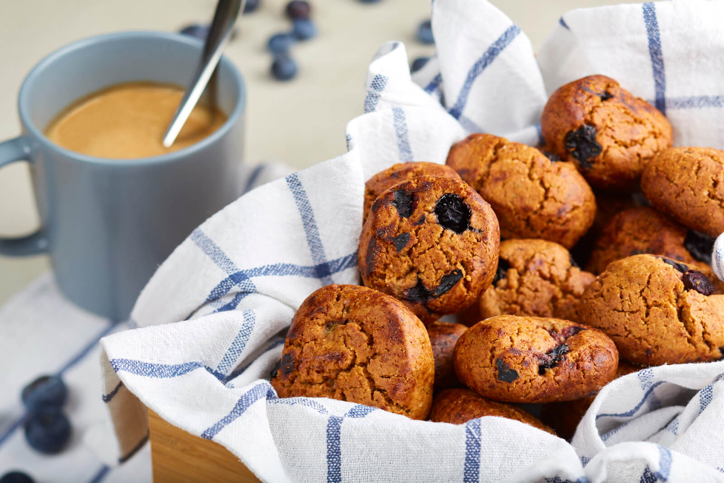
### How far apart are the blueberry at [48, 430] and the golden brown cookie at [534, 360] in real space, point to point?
Approximately 7.9 inches.

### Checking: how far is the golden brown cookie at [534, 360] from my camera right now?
I'd say 11.7 inches.

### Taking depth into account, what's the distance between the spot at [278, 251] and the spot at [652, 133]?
About 5.2 inches, straight-line.

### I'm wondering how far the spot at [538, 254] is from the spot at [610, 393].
Estimated: 2.0 inches.

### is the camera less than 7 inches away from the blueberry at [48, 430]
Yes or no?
No.

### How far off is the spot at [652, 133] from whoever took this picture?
It's about 14.1 inches away.

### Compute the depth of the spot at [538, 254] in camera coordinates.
Depth: 13.2 inches.

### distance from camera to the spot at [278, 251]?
That's 13.2 inches.

